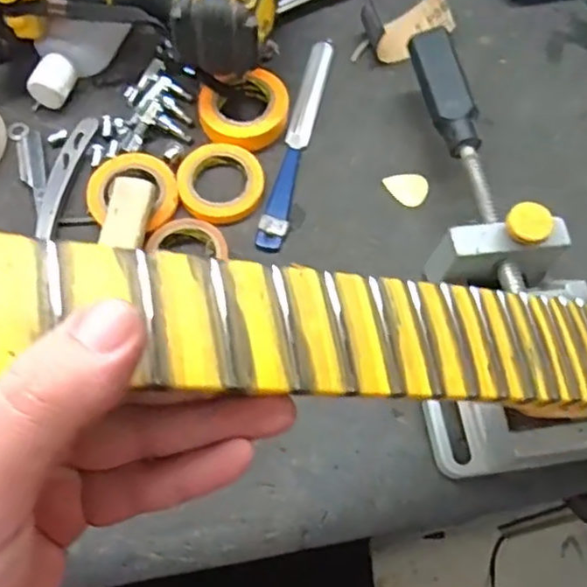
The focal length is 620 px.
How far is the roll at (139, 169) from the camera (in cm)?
41.3
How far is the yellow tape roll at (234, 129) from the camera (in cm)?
43.2
